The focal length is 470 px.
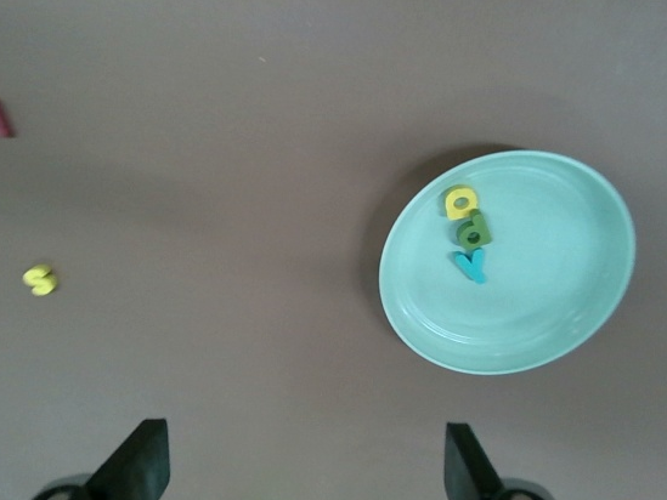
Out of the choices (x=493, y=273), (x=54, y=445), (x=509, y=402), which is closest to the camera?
(x=493, y=273)

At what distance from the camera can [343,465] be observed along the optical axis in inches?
19.47

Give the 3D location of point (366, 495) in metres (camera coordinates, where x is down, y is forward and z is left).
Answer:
(0.273, 0.512, -0.036)

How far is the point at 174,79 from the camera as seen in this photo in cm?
34.0

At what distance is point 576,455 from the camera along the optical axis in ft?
1.560

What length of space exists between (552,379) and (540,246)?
0.471 feet

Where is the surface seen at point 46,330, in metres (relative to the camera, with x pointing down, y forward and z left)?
(0.075, 0.435, 0.265)

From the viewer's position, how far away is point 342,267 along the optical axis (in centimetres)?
40.0

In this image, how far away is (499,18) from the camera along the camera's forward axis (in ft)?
1.042

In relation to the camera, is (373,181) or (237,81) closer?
(237,81)

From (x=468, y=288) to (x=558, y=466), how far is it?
0.246m

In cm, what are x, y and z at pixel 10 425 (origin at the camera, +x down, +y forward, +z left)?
(18.2, 48.5, 33.5)

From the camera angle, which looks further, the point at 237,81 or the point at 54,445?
the point at 54,445

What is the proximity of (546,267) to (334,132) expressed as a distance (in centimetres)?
20.7

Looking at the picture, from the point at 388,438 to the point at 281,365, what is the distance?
0.458 ft

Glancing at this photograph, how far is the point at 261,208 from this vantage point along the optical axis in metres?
0.380

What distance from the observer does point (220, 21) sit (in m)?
0.324

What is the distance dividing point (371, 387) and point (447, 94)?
0.898ft

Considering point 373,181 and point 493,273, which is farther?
point 493,273

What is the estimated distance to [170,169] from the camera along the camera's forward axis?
368 millimetres

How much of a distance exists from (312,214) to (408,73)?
128mm

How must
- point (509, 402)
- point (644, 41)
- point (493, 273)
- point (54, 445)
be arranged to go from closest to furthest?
point (644, 41) → point (493, 273) → point (509, 402) → point (54, 445)

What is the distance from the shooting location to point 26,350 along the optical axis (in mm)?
445
